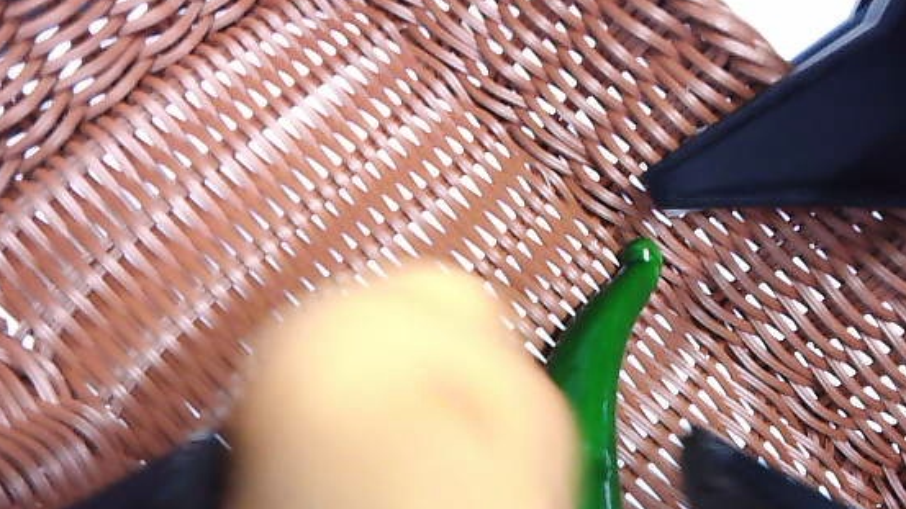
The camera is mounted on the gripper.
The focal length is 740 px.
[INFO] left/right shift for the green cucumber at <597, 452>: Right 1.2 inches.
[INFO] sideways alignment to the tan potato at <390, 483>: Left 0.4 inches.
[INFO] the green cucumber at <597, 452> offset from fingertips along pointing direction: 0.6 inches.
